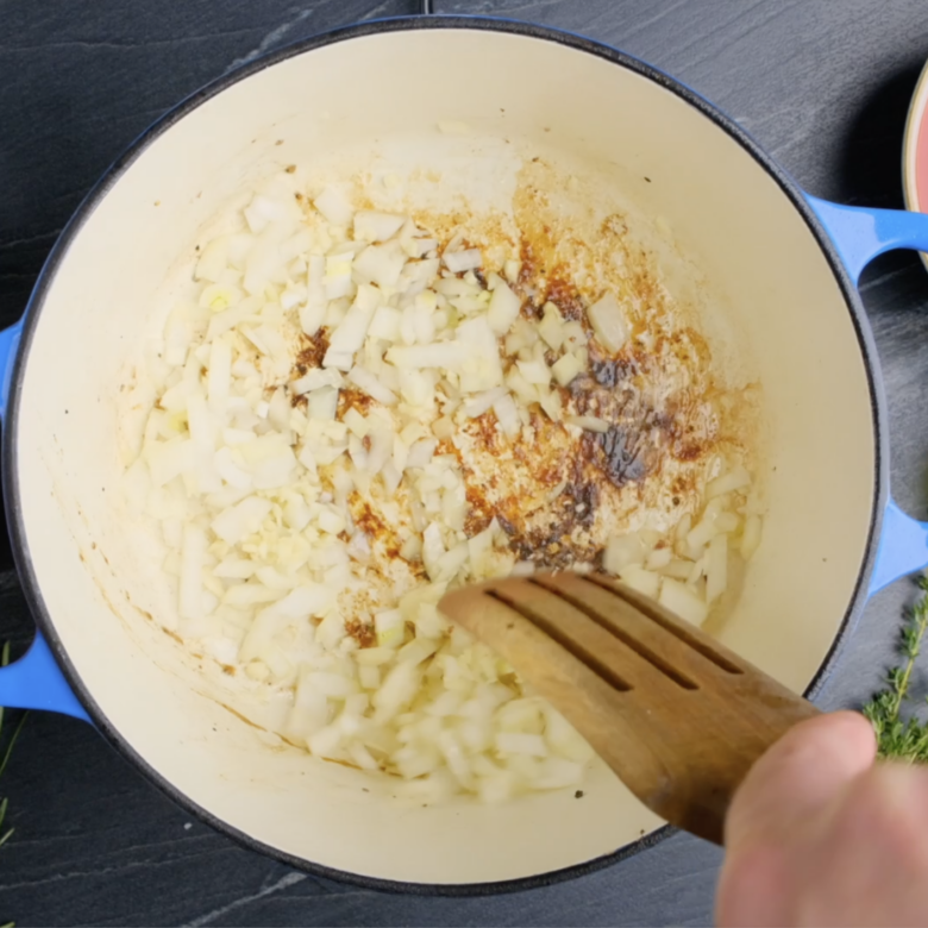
- Work out how far the slotted wooden spatula seen at <635, 685> is from the camera's viewpoint. In cm, please. A rough figure will do. Reply in plain English.
- 36 cm or so.
